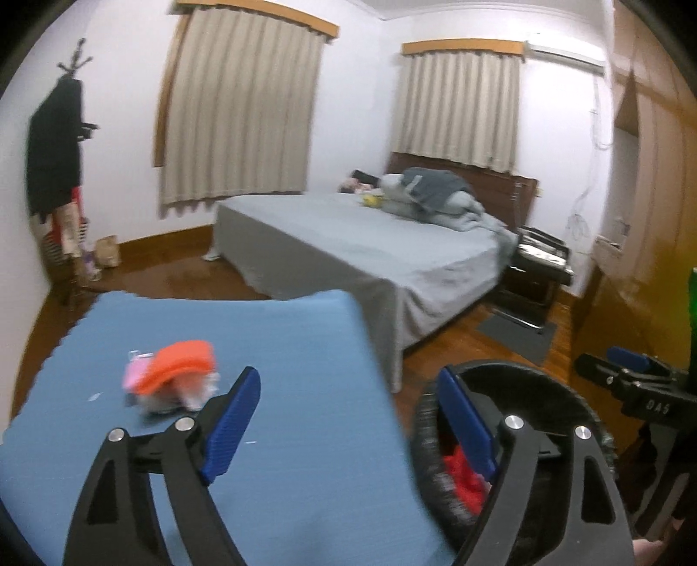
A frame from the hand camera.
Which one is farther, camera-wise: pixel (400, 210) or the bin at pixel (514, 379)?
Pixel (400, 210).
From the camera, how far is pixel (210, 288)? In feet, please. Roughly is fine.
~5 feet.
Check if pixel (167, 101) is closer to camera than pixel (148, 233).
Yep.
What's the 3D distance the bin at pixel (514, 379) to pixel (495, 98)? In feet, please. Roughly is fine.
~9 feet.
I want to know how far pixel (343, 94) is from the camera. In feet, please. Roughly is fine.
~8 feet.
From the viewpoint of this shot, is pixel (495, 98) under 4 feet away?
Nope.
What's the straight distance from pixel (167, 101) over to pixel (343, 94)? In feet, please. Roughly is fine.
~6 feet.
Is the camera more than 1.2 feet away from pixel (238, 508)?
Nope.
